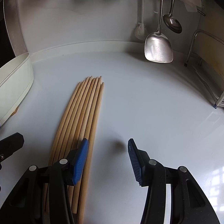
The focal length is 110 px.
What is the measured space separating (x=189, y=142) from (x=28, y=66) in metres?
0.361

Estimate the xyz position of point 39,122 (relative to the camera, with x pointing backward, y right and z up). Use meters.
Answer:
(-0.152, -0.126, -0.017)

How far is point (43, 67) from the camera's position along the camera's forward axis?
0.291m

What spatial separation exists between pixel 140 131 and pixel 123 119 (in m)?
0.031

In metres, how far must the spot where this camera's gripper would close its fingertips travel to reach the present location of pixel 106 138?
0.014

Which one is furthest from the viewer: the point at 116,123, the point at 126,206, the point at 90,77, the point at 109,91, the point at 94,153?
the point at 90,77

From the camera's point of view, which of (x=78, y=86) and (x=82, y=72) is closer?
(x=78, y=86)

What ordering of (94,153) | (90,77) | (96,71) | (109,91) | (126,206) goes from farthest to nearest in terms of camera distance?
1. (96,71)
2. (90,77)
3. (109,91)
4. (94,153)
5. (126,206)

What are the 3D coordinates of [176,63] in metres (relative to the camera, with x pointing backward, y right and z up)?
(-0.309, 0.238, 0.180)

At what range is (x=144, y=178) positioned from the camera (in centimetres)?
6.5

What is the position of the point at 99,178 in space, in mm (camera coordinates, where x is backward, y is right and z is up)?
(-106, -14, -76)

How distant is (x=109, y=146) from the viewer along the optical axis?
13.1cm

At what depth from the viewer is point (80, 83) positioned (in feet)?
0.692

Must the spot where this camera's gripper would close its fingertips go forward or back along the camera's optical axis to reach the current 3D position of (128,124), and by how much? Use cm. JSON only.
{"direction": "forward", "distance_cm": 2.6}

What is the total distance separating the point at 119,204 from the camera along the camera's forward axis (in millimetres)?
85

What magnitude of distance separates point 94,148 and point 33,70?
0.366 meters

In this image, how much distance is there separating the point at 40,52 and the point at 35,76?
0.170 metres

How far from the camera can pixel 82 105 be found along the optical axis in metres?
0.169

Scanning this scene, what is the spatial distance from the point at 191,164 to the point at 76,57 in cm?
41.1

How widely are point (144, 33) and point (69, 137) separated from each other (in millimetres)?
363

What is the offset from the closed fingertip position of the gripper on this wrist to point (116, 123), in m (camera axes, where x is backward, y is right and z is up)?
(-0.026, 0.010, 0.026)

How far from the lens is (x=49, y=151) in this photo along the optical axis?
12.2cm

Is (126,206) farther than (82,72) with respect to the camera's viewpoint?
No

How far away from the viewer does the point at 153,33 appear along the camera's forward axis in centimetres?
23.0

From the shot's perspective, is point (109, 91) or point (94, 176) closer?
point (94, 176)

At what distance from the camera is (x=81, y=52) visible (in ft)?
1.128

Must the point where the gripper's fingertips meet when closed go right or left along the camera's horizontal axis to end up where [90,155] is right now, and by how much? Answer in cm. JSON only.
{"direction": "left", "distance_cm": 2.2}
